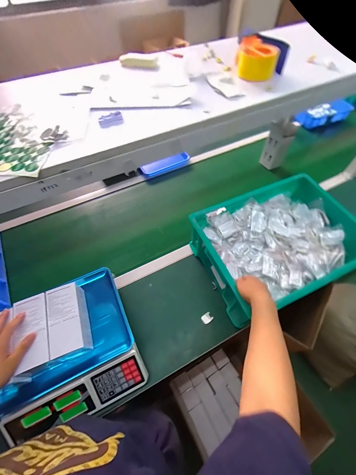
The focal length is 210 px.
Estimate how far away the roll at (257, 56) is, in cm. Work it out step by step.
Edges: (254, 35), (254, 82)
Actual size ≈ 11.7 cm
Size in the image = 82 - 35 = 47 px
Distance = focal length × actual size / size in the image = 210 × 11.7 / 47 = 52.3 cm
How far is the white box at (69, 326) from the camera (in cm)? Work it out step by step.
Edges: (63, 285), (72, 351)
Actual size ≈ 16.6 cm
Size in the image = √((72 - 63)² + (351 - 285)²) = 67 px
Distance = focal length × actual size / size in the image = 210 × 16.6 / 67 = 52.0 cm
